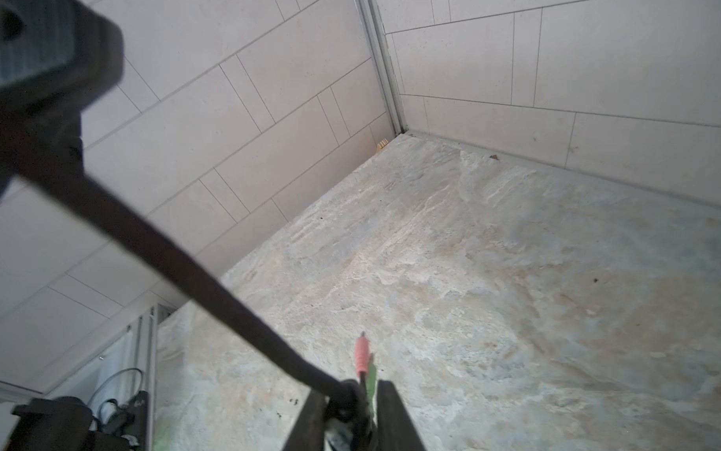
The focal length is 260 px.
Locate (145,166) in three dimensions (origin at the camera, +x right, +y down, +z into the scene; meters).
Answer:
(-0.407, -0.104, 0.497)

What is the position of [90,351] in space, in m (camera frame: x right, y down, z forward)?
(-0.606, 0.262, 0.554)

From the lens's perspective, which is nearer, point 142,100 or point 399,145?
point 142,100

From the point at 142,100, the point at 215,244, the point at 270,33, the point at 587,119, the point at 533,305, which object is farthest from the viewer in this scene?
the point at 215,244

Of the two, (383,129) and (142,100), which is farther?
(383,129)

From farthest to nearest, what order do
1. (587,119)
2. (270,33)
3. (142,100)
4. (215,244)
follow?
1. (215,244)
2. (270,33)
3. (142,100)
4. (587,119)

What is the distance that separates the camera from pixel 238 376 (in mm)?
384

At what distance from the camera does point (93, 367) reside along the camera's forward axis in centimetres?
51.9

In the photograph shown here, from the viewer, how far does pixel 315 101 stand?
621mm

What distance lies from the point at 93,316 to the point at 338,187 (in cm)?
58.8

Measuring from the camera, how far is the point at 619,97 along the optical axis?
0.35 metres

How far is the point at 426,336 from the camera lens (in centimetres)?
32.5

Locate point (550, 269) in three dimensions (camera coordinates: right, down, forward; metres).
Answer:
(0.232, 0.052, 0.329)

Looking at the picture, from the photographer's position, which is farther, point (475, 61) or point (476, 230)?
point (475, 61)

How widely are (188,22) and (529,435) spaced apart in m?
0.71

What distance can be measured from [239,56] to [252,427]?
1.916 feet

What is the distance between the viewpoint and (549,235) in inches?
14.19

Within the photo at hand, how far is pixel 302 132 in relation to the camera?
631mm

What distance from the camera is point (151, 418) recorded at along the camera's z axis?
38.7 centimetres

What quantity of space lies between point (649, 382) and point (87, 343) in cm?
92.0

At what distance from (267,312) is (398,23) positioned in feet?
1.93

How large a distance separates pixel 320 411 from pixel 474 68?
1.821ft

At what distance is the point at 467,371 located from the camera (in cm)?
28.5
